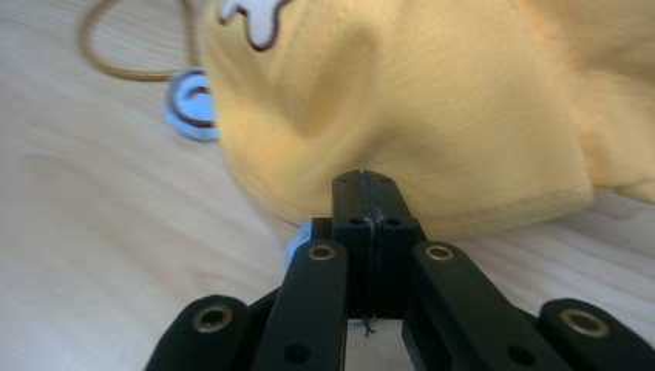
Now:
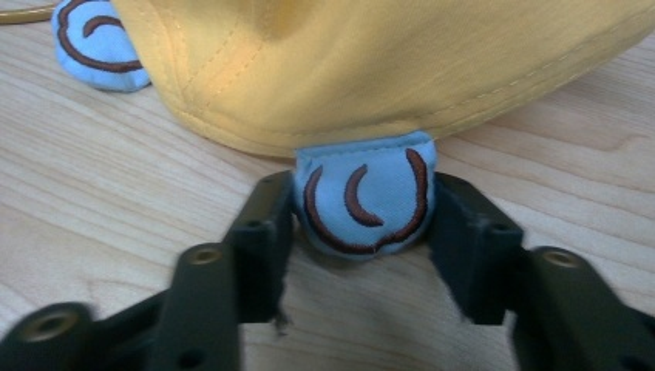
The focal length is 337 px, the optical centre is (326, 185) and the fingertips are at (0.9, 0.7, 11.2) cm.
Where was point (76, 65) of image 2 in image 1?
[174, 118]
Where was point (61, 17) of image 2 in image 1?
[174, 83]
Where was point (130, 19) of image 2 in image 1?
[216, 96]
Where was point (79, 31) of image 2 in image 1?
[182, 95]
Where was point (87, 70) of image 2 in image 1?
[180, 122]
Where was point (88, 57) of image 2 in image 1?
[183, 114]
